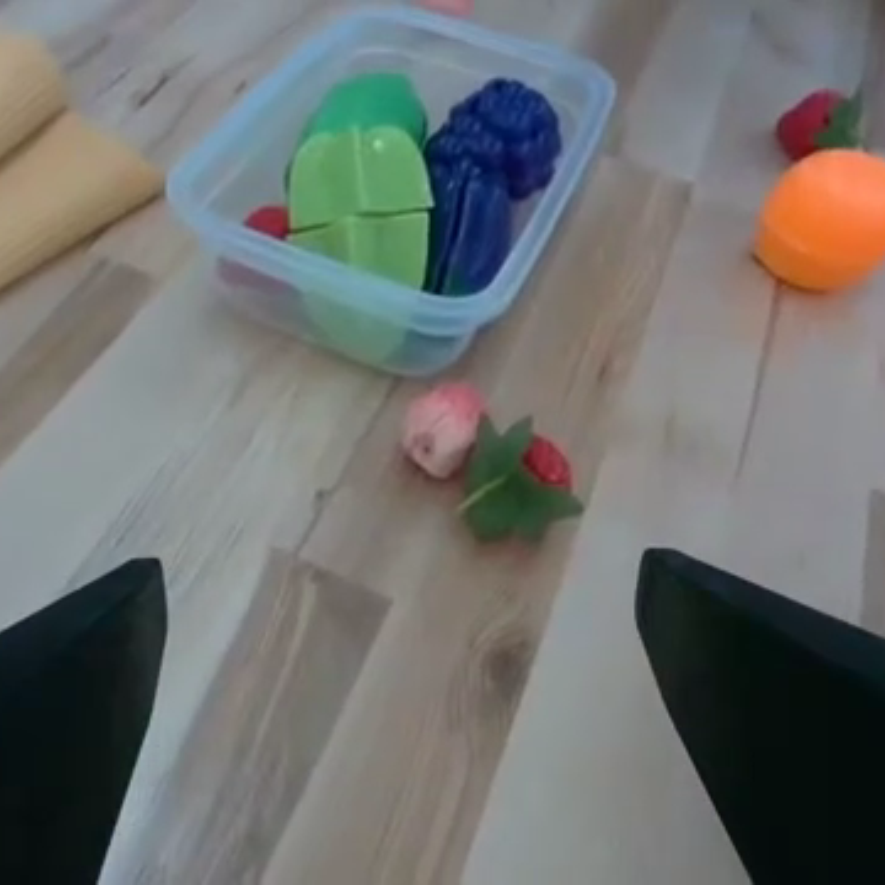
<question>In the wrist cam view, is the strawberry at (822, 124) up or down from where the gripper points, and by how much?</question>
<answer>7.3 centimetres up.</answer>
<question>In the wrist cam view, is the tupperware at (397, 328) up or down from where the gripper points, and by how much?</question>
<answer>0.5 centimetres up.</answer>
<question>So is the strawberry at (822, 124) left of the fingers, or right of them?</question>
<answer>Right.</answer>
<question>From where this photo was taken, how far away is the strawberry at (822, 124)?</question>
<answer>36.7 centimetres.</answer>
<question>Compute the distance along the gripper's forward axis from the finger tips to the tupperware at (397, 328).</question>
<answer>15.7 centimetres.</answer>
